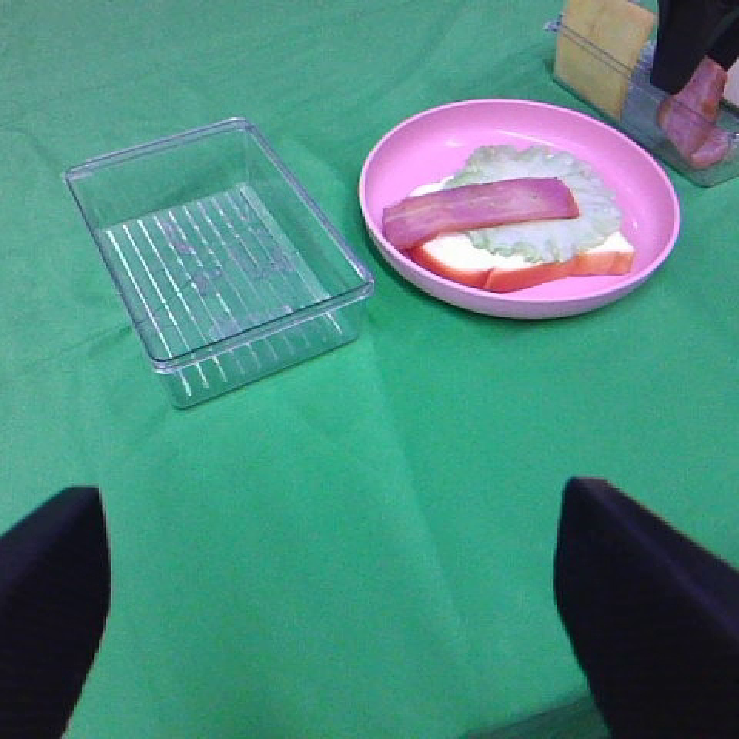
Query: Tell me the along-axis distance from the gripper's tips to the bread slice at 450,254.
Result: Approx. 36.9 cm
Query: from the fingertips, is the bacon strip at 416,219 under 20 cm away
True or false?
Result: False
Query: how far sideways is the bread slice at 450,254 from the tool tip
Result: 8.2 cm to the right
